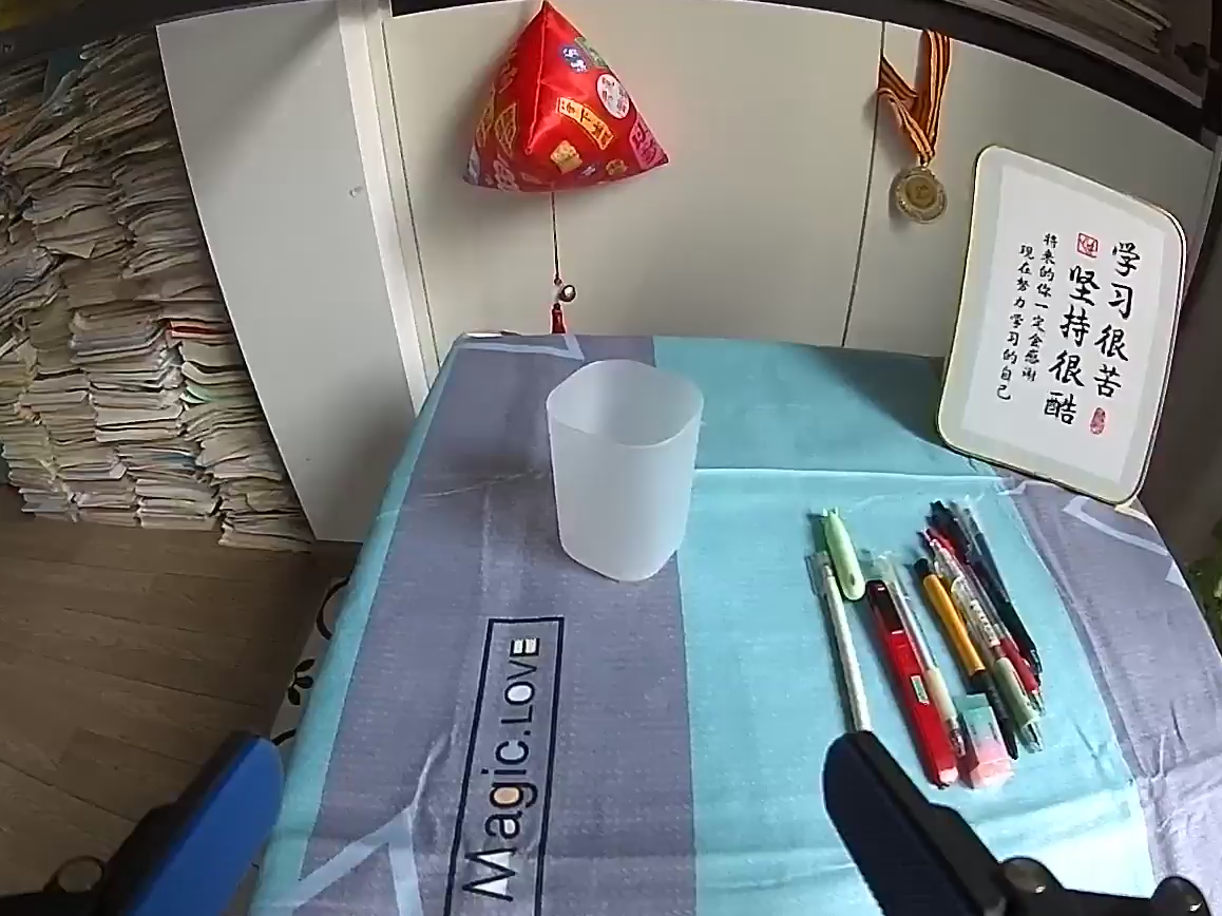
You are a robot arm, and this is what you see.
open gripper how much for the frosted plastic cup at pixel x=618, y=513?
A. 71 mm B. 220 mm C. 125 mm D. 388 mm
A. 71 mm
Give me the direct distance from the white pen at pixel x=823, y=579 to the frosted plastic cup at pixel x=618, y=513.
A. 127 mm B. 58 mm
A. 127 mm
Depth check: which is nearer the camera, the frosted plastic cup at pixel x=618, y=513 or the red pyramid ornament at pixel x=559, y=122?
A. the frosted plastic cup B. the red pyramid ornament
A. the frosted plastic cup
